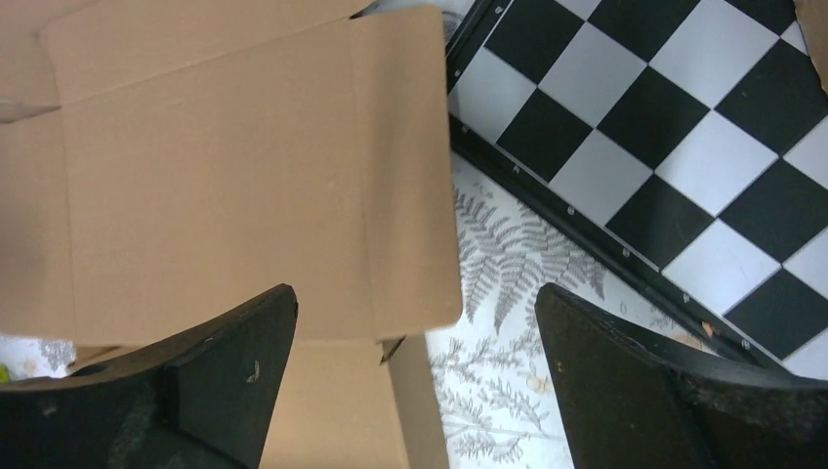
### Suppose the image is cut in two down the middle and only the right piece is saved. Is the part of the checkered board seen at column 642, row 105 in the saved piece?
yes

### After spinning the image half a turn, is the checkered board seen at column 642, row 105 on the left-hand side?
yes

